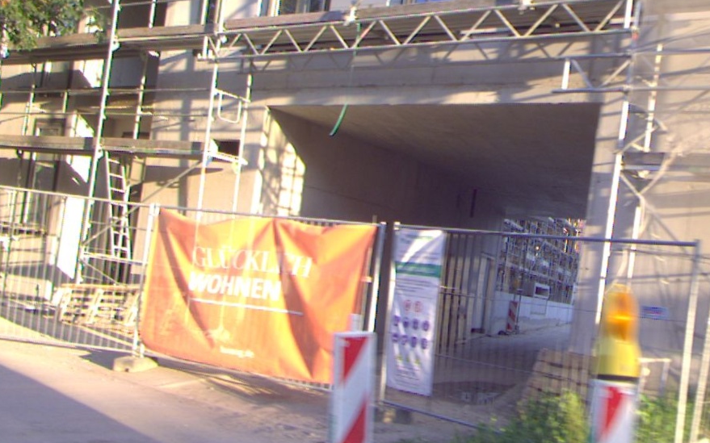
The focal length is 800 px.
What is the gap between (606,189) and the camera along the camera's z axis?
1032 centimetres

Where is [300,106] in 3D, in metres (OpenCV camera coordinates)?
(-0.88, -1.91, 14.58)

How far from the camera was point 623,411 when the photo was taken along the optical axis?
299cm

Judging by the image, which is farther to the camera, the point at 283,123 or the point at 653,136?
the point at 283,123

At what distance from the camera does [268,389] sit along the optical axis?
9.94 metres

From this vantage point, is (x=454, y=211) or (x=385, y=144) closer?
(x=385, y=144)

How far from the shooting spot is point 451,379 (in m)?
14.2

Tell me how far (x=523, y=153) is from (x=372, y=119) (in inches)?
116

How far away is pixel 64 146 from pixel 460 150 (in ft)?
25.9

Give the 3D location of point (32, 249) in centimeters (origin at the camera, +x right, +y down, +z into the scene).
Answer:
(-718, 70, 1986)

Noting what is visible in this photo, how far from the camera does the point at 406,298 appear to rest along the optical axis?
8.13 m

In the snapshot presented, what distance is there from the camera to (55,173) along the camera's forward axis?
64.7 ft

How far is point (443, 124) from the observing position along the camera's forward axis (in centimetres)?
1382

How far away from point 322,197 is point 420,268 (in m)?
8.44

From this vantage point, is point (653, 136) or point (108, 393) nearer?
point (108, 393)

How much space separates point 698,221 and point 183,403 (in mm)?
6305

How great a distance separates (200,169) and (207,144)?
184 centimetres

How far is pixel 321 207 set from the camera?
16.3 metres

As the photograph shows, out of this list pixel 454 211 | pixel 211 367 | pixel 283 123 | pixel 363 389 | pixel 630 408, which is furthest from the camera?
pixel 454 211

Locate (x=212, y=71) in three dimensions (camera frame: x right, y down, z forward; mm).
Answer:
(-2620, -2729, 16371)

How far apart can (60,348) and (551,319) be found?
2782cm

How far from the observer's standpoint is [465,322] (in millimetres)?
22355

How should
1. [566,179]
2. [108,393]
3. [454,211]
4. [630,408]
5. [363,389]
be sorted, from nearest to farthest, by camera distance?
[630,408]
[363,389]
[108,393]
[566,179]
[454,211]
